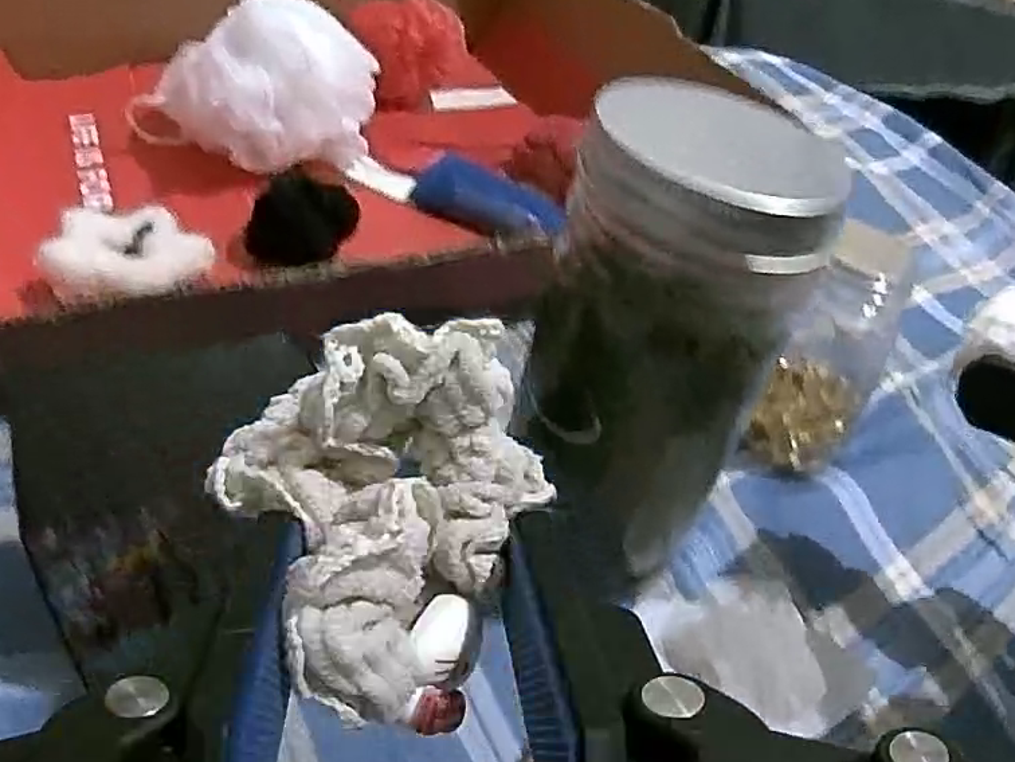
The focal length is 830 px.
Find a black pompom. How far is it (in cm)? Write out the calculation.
Position in the image: (300, 221)
Opposite edges: (253, 209), (344, 241)
Span in pixels = sqrt((344 - 253)**2 + (241 - 209)**2) = 96 px
Actual span ~ 3.5 cm
Depth = focal length * actual span / span in pixels = 830 * 3.5 / 96 = 30.3 cm
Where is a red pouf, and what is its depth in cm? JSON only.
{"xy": [412, 42], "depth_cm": 39.9}
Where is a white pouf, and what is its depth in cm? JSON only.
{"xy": [270, 93], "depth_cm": 31.8}
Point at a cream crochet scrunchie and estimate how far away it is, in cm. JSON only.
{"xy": [391, 464], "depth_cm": 11.8}
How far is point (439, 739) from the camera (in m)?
0.18
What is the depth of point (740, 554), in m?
0.23
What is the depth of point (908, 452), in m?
0.26
